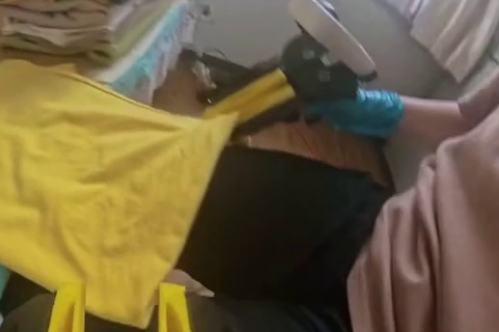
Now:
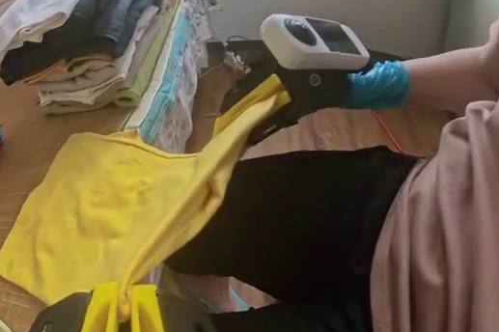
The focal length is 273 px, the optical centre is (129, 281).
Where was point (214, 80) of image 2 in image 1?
[177, 83]
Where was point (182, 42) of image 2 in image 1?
[170, 31]
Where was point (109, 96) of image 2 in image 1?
[85, 44]
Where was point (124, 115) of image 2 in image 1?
[92, 69]
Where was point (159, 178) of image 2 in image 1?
[126, 139]
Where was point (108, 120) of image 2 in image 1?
[74, 68]
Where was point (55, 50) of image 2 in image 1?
out of view
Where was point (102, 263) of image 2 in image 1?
[31, 224]
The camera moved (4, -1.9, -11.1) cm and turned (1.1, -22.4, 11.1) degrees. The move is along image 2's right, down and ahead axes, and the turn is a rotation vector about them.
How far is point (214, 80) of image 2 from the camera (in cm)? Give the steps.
Same point in image 1: (177, 83)
Lens distortion: too large to triangulate
Depth ~ 124.1 cm
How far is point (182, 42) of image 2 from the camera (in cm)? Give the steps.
Same point in image 1: (170, 31)
Lens distortion: too large to triangulate
Depth ~ 72.2 cm
